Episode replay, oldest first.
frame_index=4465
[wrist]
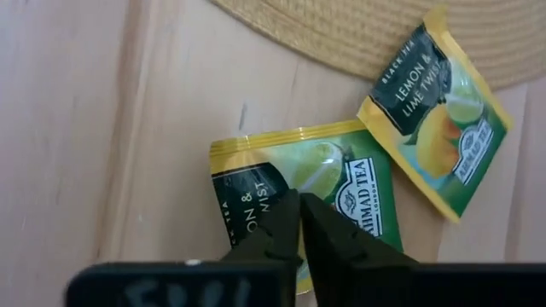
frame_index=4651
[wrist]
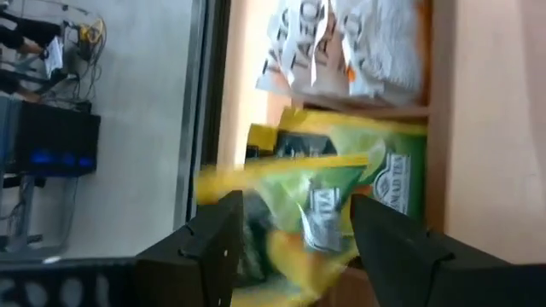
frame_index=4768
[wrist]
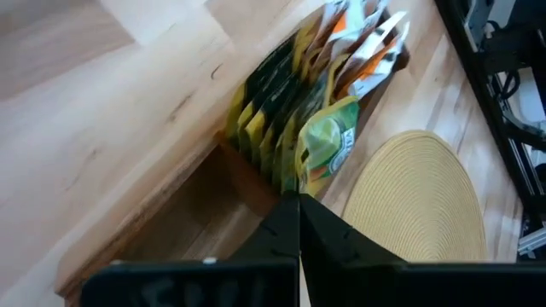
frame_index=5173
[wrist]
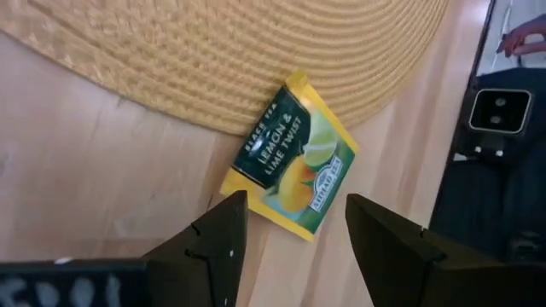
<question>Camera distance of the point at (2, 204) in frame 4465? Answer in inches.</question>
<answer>Around 4.6 in</answer>
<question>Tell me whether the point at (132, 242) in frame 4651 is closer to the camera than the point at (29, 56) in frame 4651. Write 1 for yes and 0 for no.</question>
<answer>1</answer>
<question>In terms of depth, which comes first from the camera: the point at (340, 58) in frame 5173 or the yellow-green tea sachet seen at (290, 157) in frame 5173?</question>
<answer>The yellow-green tea sachet seen at (290, 157) in frame 5173</answer>
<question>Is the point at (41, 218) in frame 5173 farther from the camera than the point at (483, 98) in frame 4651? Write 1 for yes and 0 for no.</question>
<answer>0</answer>
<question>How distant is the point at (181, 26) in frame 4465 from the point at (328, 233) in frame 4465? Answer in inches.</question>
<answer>Around 4.5 in</answer>
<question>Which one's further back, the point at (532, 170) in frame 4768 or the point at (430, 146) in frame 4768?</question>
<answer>The point at (532, 170) in frame 4768</answer>
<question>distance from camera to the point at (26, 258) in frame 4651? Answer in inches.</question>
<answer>Around 102.1 in</answer>
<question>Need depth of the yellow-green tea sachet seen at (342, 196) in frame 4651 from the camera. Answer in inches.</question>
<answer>Around 5.1 in</answer>
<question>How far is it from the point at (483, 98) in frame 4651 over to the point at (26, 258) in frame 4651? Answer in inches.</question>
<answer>Around 142.3 in</answer>
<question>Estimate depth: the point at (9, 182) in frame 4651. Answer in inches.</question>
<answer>Around 102.5 in</answer>
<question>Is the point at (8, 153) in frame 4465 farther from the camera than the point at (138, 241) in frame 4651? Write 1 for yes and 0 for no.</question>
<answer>0</answer>
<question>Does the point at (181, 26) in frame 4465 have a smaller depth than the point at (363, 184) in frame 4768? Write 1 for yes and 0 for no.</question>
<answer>1</answer>
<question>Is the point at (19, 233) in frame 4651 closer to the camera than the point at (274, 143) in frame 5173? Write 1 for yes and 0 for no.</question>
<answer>0</answer>
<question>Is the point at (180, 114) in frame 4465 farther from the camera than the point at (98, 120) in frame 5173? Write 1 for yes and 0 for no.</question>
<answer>1</answer>
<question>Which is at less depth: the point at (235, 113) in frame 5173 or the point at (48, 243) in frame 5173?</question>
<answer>The point at (48, 243) in frame 5173</answer>
